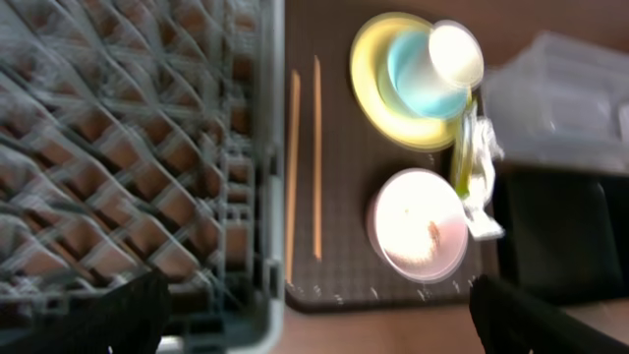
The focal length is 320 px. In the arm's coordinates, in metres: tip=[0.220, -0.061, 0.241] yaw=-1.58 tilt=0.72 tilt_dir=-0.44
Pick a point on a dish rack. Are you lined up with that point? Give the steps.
Dish rack: pixel (142, 111)
Where the gripper would land if lowered straight down: (231, 253)
Gap right in the picture ~ -0.093 m
Gap up in the picture ~ 0.138 m
Picture right, in the arm's axes = (cos(yaw), sin(yaw)) = (cos(-1.58), sin(-1.58)) = (-0.009, -1.000)
Picture up, in the arm's axes = (-sin(yaw), cos(yaw)) = (1.000, -0.009)
Move = gap right * picture right + gap up * picture up = -0.093 * (-0.009, -1.000) + 0.138 * (1.000, -0.009) = (0.139, 0.092) m
New position = tip + move = (0.220, -0.061) + (0.139, 0.092) = (0.359, 0.031) m
Distance to move = sqrt(0.139**2 + 0.092**2) = 0.167 m
Lined up (within 0.02 m)? 0.167 >= 0.02, so no
